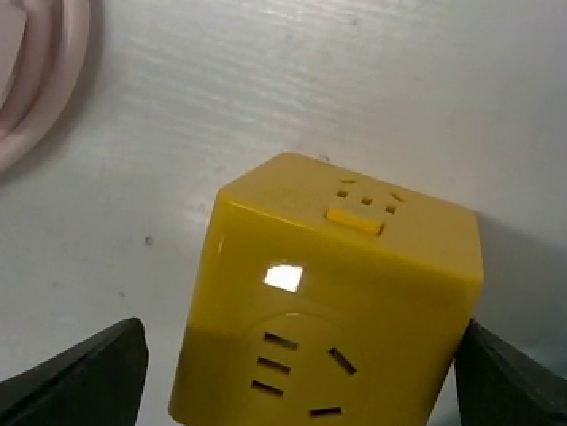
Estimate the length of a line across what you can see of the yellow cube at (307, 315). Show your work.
Physical size ≈ 5.6 cm
Edges: (197, 280), (450, 361)
Size in the image = √((450 − 197)² + (361 − 280)²) = 266 px
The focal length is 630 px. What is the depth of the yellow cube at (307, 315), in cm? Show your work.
Distance from the camera = focal length × physical size ÷ size in the image = 630 × 5.6 ÷ 266 = 13.3 cm
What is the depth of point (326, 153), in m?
0.18
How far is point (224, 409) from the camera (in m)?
0.14
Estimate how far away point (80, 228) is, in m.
0.21
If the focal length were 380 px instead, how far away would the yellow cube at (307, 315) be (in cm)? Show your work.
Distance from the camera = focal length × physical size ÷ size in the image = 380 × 5.6 ÷ 266 = 8.0 cm
